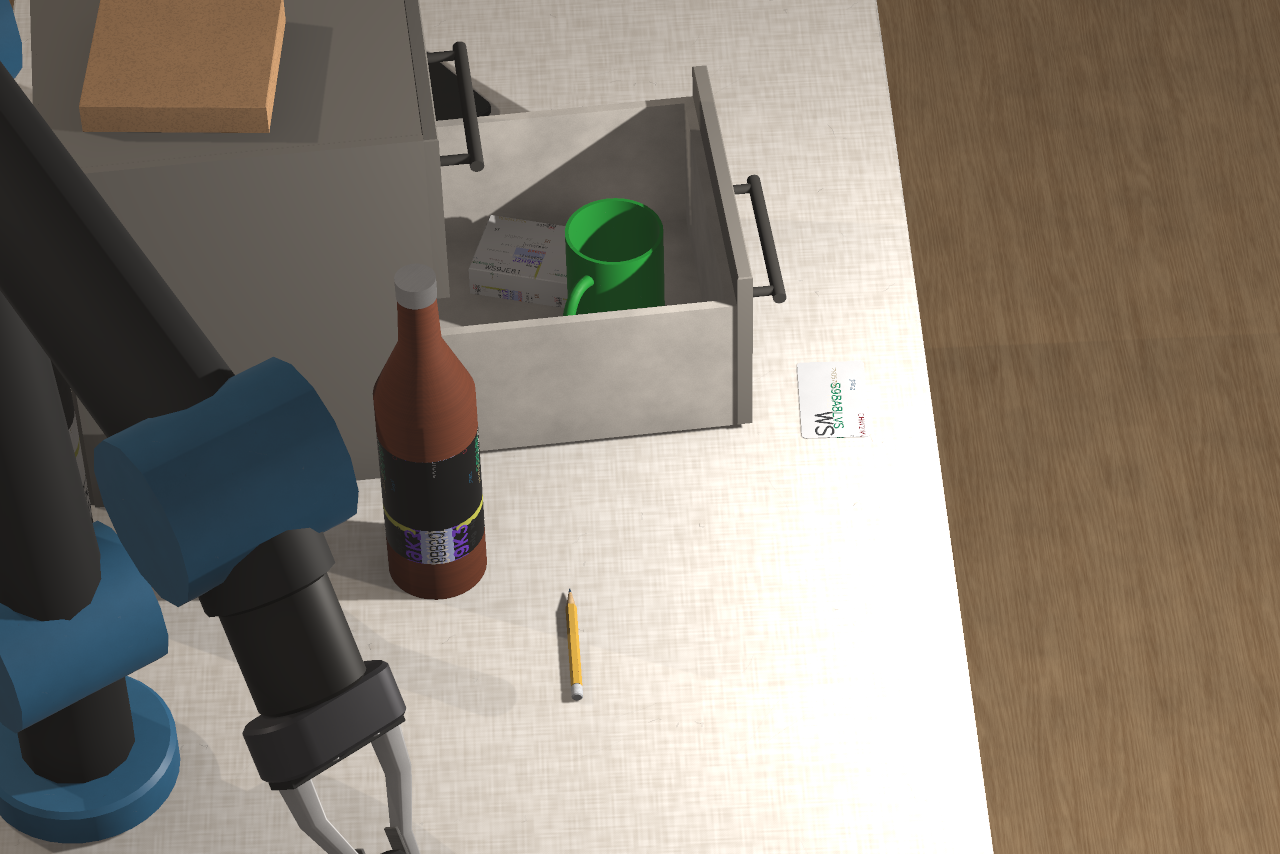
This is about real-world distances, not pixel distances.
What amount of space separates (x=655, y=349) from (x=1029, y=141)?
1.347 metres

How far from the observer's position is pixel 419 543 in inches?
116.68

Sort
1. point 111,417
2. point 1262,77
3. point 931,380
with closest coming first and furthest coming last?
point 111,417, point 931,380, point 1262,77

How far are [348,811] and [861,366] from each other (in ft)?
1.970

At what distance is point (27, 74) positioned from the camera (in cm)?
345.5

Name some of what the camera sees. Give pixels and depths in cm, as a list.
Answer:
- mug [614,257]: 318.3 cm
- bottle [428,451]: 289.2 cm

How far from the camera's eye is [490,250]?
322.7cm

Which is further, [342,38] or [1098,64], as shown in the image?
[1098,64]

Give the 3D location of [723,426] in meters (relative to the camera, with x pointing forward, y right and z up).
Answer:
(3.133, 0.067, 0.000)

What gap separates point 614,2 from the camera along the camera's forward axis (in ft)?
11.520

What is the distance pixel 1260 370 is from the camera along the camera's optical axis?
4.053m

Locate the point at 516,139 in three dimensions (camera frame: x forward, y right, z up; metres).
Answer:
(3.207, -0.101, 0.234)

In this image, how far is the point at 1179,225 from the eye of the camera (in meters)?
4.211

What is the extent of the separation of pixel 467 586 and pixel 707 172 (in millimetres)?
398

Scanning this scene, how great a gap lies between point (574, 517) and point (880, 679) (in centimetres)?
28.7

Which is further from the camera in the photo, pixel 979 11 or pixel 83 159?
pixel 979 11

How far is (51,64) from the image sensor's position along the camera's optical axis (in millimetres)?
2928

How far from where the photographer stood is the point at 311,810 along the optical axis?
7.722ft
